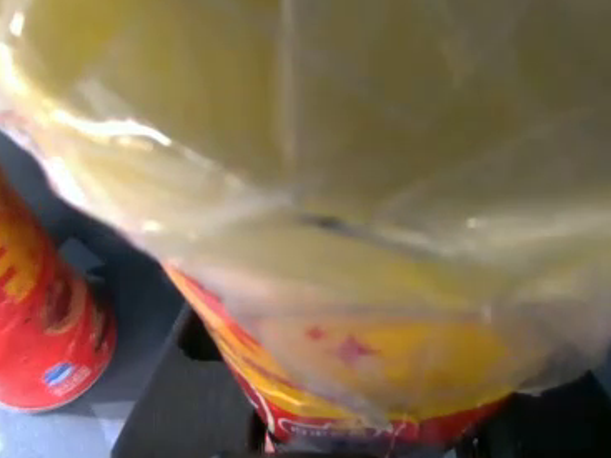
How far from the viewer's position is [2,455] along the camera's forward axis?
24.2 centimetres

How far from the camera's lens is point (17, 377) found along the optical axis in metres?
0.209

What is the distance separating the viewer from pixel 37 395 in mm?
225

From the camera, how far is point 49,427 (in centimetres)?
24.8

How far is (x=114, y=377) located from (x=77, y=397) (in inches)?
0.72

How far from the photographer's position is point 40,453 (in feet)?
0.798

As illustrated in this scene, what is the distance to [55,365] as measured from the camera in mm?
220

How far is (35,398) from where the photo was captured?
22.6 cm

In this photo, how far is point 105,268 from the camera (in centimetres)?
28.2

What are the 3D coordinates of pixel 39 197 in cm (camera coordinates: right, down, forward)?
(-14.8, -1.8, 30.0)

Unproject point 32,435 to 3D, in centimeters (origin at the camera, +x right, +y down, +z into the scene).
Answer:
(-12.4, 9.4, 24.6)

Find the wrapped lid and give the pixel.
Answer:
(405, 134)
